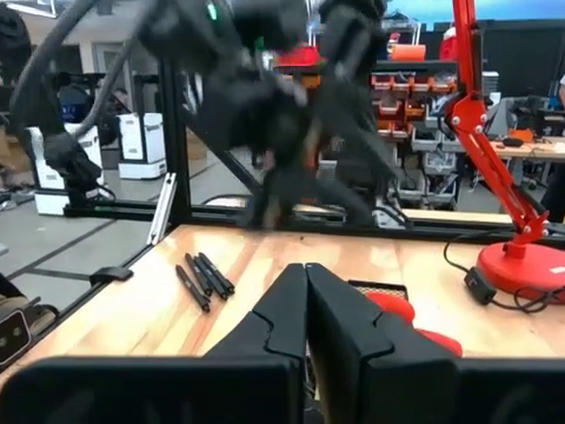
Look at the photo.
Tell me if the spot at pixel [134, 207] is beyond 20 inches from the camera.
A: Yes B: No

A

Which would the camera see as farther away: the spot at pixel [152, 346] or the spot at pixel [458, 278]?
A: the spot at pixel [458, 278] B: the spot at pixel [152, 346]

A

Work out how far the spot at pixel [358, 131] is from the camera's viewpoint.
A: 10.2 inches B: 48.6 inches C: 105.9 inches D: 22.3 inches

A

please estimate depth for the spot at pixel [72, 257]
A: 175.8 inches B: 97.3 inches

B

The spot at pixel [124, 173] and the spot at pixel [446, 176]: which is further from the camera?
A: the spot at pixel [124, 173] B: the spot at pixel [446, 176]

A

